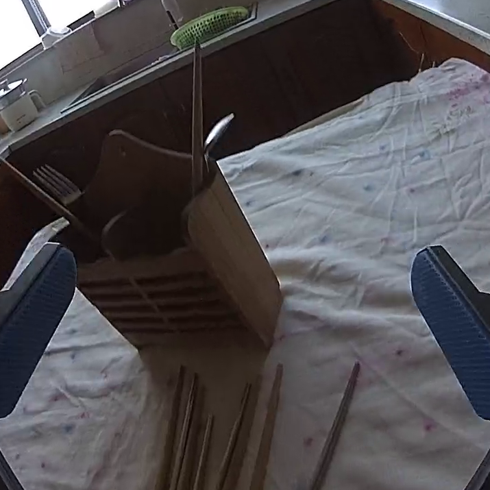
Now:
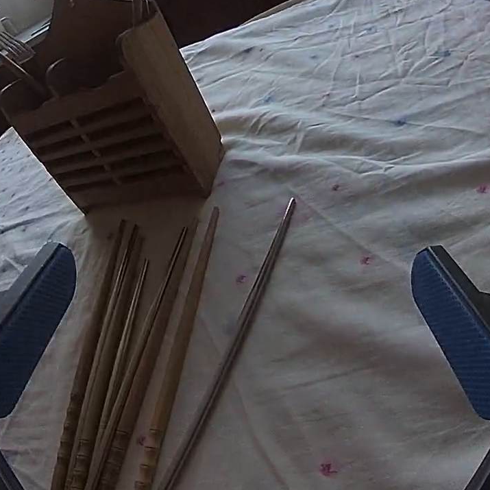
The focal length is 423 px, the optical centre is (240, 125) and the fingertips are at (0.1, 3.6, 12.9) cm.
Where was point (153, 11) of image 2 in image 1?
[213, 172]
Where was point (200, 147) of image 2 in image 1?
[262, 305]
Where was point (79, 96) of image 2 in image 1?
[140, 262]
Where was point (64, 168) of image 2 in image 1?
[119, 314]
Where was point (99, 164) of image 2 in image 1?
[158, 317]
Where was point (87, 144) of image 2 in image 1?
[145, 300]
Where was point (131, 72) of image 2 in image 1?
[195, 249]
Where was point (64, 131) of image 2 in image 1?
[122, 287]
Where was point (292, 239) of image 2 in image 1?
[357, 405]
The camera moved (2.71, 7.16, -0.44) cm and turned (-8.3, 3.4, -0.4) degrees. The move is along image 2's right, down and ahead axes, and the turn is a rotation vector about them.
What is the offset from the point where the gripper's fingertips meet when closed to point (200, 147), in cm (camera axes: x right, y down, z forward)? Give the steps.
Same point in image 1: (262, 305)
Lens distortion: too large to triangulate
Depth by eye ≈ 31.3 cm
Right of the camera = (x − centre x) × depth ÷ focal length = (200 − 240) × 31.3 ÷ 423 = -3.0 cm
Down from the camera = (y − centre y) × depth ÷ focal length = (147 − 125) × 31.3 ÷ 423 = 1.6 cm
Offset = (right, down, depth) − fingertips = (-3.0, 1.6, 31.3) − (0.1, 3.6, 12.9) = (-3.1, -2.0, 18.4) cm
Between the fingers? no
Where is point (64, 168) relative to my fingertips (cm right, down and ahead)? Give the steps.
Same point in image 1: (119, 314)
Lens distortion: too large to triangulate
Depth by eye ≈ 32.6 cm
Right of the camera ≈ -14.5 cm
Down from the camera ≈ 3.5 cm
Offset = (right, down, depth) − fingertips = (-14.5, 3.5, 32.6) − (0.1, 3.6, 12.9) = (-14.6, -0.1, 19.7) cm
Between the fingers? no
